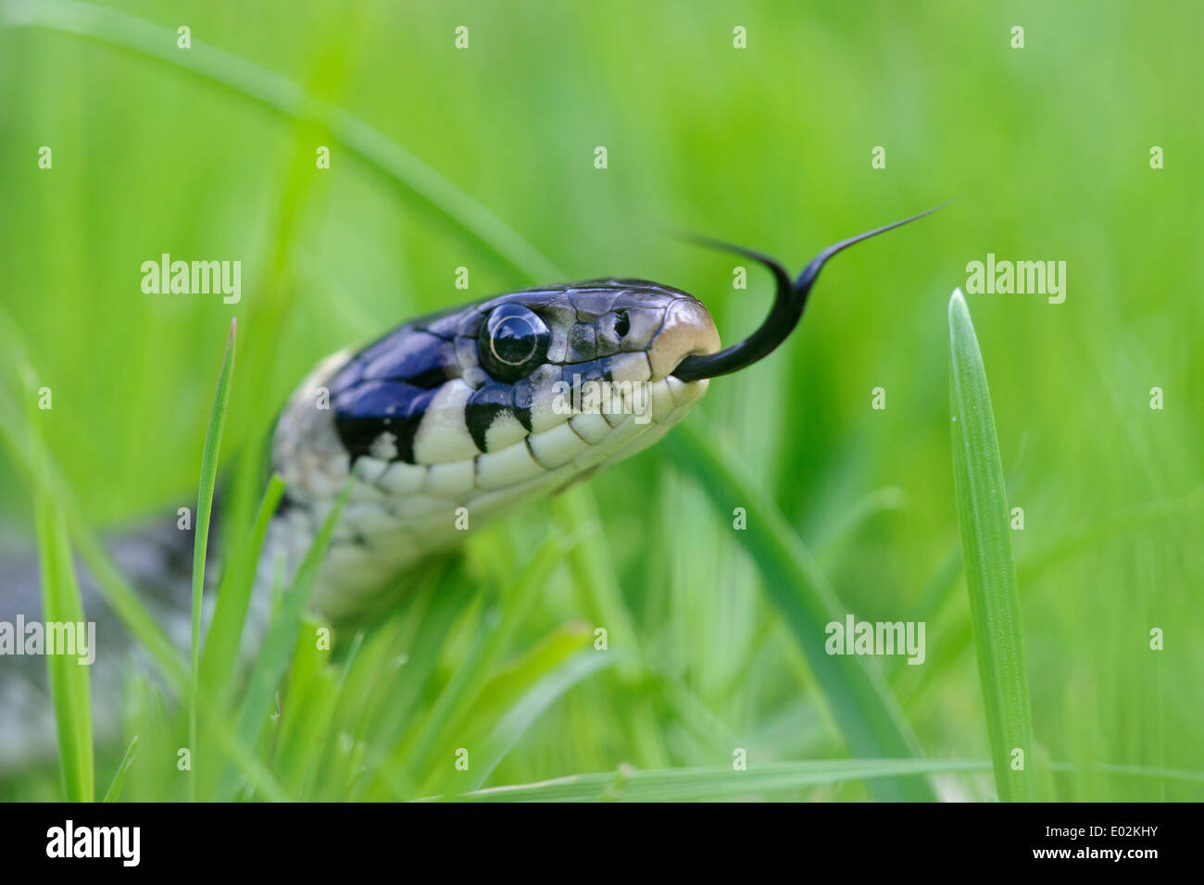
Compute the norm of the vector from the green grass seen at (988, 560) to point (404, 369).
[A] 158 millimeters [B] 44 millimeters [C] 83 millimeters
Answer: [B]
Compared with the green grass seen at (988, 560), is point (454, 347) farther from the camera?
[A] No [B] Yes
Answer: [B]
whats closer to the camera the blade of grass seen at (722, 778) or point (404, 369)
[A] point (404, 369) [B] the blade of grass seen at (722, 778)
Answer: [B]
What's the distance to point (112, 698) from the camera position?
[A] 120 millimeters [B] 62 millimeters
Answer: [A]
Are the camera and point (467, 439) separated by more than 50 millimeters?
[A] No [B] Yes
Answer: [B]
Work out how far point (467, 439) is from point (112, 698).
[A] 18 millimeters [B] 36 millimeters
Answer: [B]
